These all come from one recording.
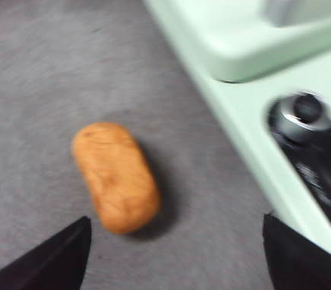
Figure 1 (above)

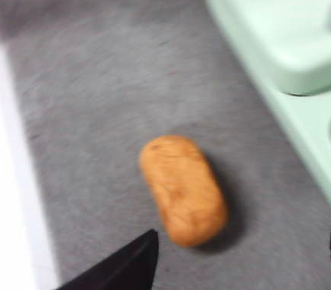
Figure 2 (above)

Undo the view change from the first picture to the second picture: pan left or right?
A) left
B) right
B)
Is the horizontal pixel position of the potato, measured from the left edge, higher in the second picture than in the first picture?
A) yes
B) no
A)
